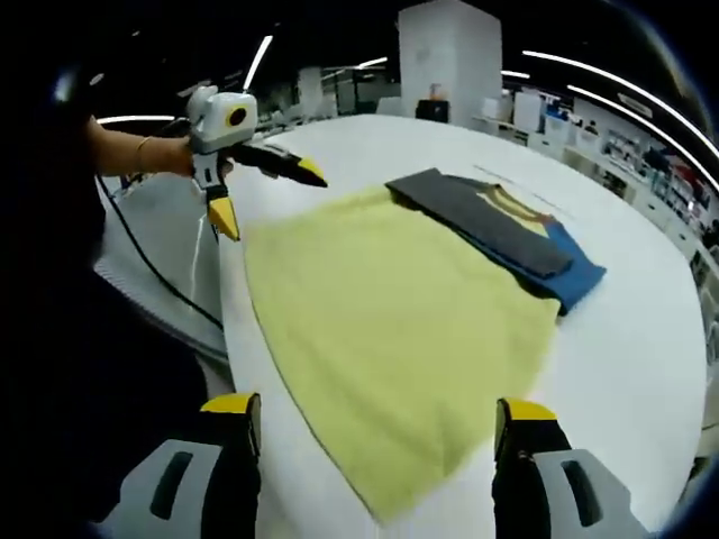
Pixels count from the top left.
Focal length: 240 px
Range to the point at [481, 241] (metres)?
Looking through the camera, the point at [481, 241] is about 0.259 metres away.
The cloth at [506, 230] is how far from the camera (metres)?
Looking through the camera, the cloth at [506, 230] is about 0.275 metres away.
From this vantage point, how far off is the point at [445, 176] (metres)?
Looking through the camera, the point at [445, 176] is about 0.410 metres away.
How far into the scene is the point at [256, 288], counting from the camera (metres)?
From the look of it, the point at [256, 288] is 0.238 metres from the camera.
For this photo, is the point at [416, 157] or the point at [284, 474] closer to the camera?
In the depth comparison of the point at [416, 157] and the point at [284, 474], the closer one is the point at [284, 474].
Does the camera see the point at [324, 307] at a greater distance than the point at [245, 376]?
yes
